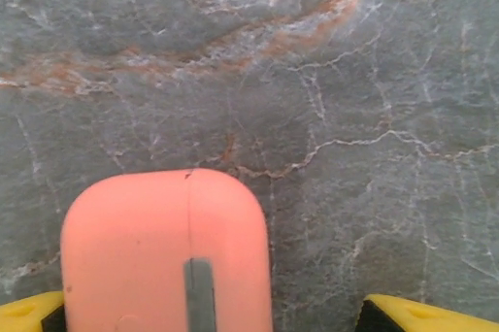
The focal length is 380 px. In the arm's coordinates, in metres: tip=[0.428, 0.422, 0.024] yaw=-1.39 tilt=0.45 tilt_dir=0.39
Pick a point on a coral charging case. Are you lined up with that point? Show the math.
Coral charging case: at (167, 255)
Spot straight below the gripper: (220, 310)
Error right in the image ≈ -0.008 m
Error up in the image ≈ 0.019 m
Image right, in the arm's axes = (cos(yaw), sin(yaw)) = (cos(-1.39), sin(-1.39)) = (0.180, -0.984)
Image up, in the arm's axes = (-sin(yaw), cos(yaw)) = (0.984, 0.180)
Move = error right × image right + error up × image up = -0.008 × (0.180, -0.984) + 0.019 × (0.984, 0.180) = (0.017, 0.011) m
Goal = tip + move = (0.428, 0.422) + (0.017, 0.011) = (0.445, 0.433) m
Distance to move = √(0.017² + 0.011²) = 0.02025 m
Lined up (within 0.02 m)? 0.02025 ≥ 0.02, so no
